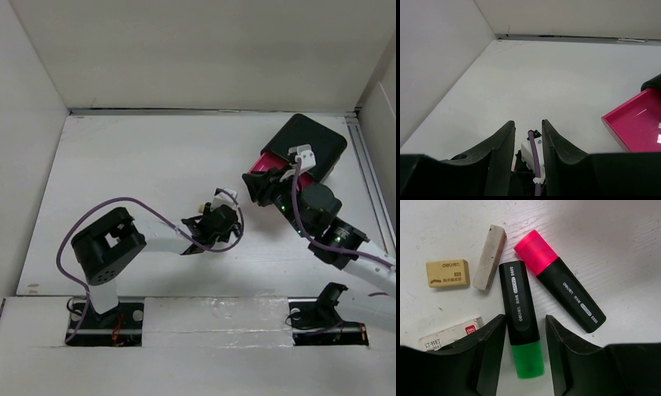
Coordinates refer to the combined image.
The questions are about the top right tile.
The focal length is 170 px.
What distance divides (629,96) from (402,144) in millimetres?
814

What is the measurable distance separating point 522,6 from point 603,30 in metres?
0.33

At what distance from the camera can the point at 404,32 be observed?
0.61 meters

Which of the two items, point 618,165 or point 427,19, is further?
point 427,19

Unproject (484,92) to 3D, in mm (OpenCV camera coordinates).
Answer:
(-177, -21, 675)

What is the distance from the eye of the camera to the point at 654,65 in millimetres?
480

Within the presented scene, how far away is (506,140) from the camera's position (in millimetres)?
104

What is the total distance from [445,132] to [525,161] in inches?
16.90

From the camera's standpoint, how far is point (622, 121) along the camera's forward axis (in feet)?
0.96

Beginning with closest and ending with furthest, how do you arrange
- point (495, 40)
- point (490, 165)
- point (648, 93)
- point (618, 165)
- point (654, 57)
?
point (618, 165) < point (490, 165) < point (648, 93) < point (654, 57) < point (495, 40)

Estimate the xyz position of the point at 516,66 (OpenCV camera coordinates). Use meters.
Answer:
(-0.057, -0.124, 0.700)

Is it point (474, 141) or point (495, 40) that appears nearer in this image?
point (474, 141)

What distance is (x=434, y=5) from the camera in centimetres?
66.4

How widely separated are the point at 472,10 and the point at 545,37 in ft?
1.18

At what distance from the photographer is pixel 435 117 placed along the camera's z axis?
0.69 m

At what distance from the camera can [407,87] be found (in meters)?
0.65

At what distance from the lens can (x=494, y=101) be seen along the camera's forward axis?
62.3 cm
